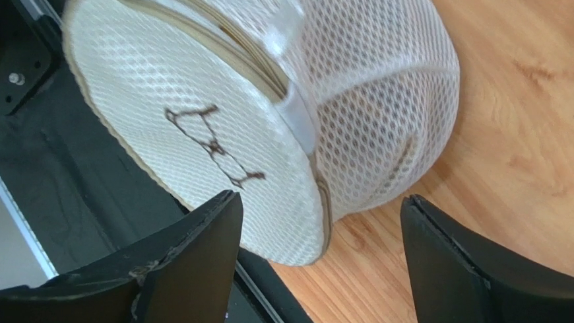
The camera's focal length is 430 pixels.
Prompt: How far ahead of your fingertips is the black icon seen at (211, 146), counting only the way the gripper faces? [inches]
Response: 1.6 in

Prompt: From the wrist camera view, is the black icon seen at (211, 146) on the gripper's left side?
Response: yes

